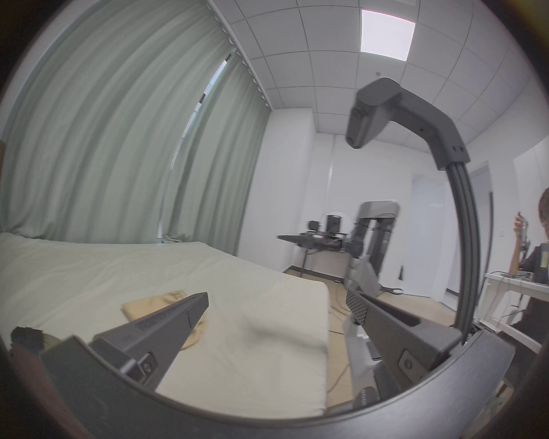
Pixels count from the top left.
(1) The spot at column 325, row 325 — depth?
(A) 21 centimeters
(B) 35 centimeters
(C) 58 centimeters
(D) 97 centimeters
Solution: C
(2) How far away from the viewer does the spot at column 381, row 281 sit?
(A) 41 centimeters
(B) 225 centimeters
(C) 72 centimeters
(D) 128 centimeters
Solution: B
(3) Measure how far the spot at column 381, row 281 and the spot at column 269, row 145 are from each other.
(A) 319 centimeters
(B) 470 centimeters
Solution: A
